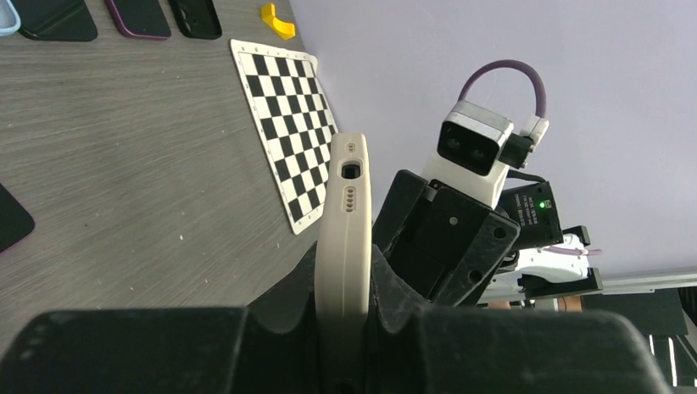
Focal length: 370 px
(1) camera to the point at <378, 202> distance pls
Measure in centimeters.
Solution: approximately 95.6 cm
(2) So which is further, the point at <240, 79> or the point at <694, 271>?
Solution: the point at <694, 271>
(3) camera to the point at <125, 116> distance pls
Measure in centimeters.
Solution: approximately 38.9 cm
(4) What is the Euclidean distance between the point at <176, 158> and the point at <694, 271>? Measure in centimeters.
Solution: approximately 102.5 cm
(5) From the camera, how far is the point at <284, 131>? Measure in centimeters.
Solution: approximately 67.3 cm
